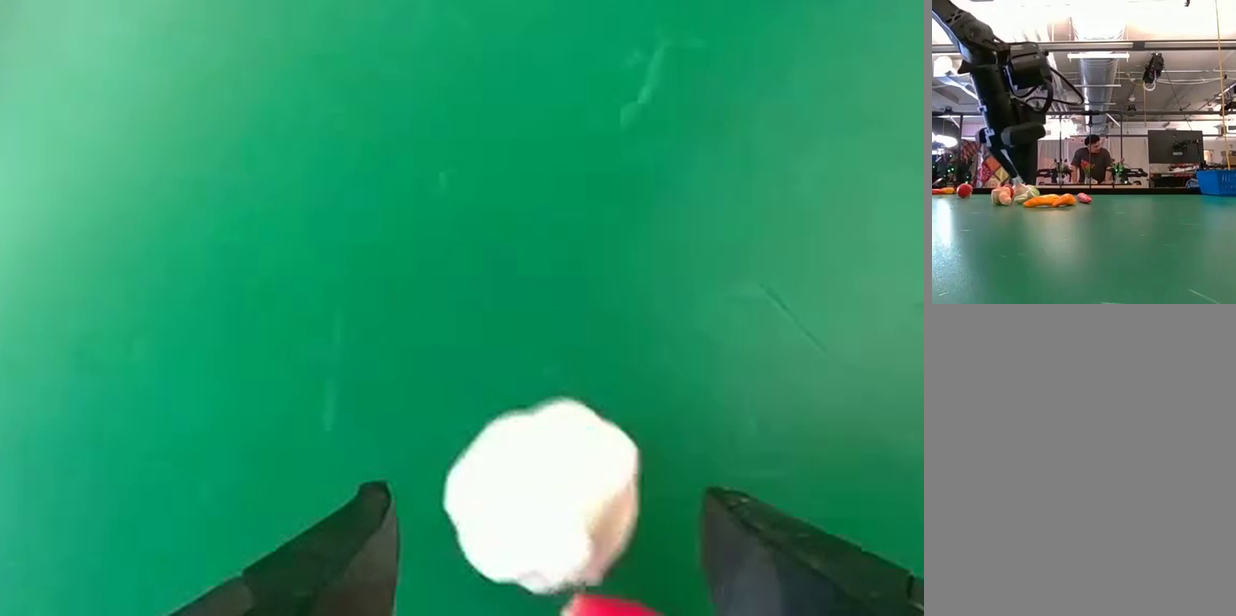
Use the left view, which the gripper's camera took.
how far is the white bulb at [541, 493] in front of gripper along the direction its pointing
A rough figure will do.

Approx. 0.03 meters.

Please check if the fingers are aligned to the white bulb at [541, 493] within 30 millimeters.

yes

